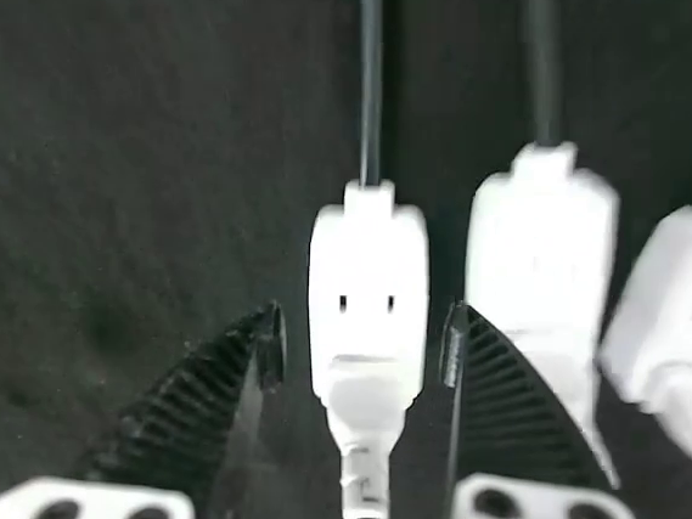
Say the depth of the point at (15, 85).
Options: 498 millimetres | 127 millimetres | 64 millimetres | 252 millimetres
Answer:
127 millimetres
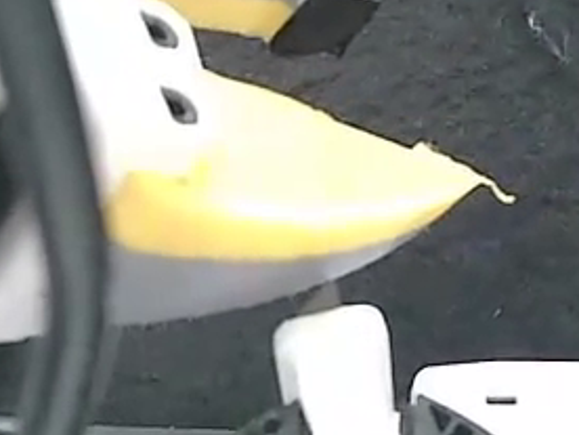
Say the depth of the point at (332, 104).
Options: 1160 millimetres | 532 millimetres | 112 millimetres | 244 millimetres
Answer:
244 millimetres
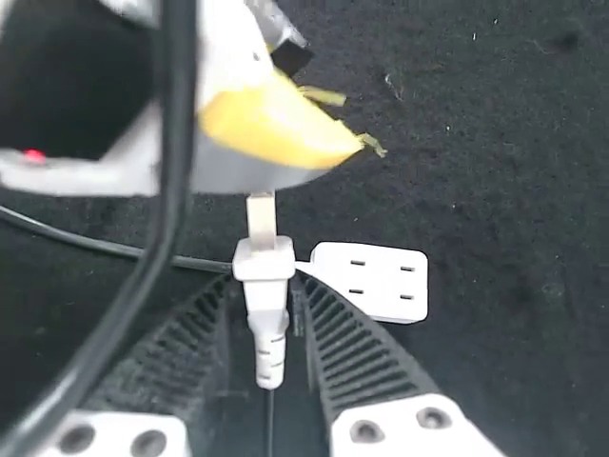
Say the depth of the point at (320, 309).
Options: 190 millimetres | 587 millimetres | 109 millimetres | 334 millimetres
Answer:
109 millimetres
